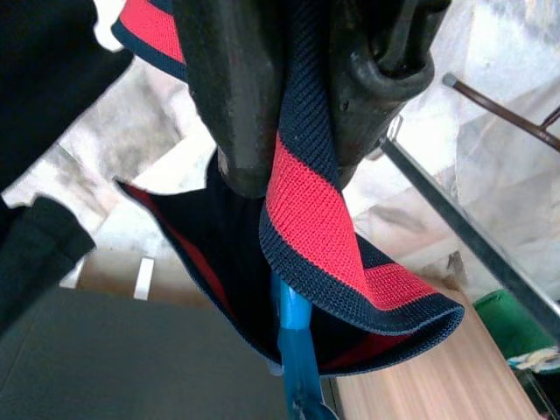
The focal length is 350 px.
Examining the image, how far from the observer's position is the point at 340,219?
63 mm

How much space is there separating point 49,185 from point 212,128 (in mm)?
1004

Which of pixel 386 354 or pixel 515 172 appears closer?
pixel 386 354

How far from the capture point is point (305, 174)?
0.194 feet

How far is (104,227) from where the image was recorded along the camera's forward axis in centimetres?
100.8

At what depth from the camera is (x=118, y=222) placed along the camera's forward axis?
1000mm

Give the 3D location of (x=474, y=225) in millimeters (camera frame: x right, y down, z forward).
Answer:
(196, 10, 346)

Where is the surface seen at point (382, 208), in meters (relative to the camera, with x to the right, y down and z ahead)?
(0.316, -0.022, 1.063)

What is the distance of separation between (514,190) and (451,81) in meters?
0.480

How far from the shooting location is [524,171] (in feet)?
3.305

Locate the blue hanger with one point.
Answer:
[294,346]

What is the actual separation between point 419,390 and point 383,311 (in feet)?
3.114

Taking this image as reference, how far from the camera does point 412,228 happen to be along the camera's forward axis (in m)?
1.136

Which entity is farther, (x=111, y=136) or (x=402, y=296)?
(x=111, y=136)

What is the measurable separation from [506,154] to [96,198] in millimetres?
1129

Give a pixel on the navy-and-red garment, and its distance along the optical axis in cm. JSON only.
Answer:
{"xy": [325, 200], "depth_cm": 6.0}

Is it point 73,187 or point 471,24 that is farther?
point 73,187

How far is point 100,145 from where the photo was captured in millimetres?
832

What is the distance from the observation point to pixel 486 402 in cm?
94.0
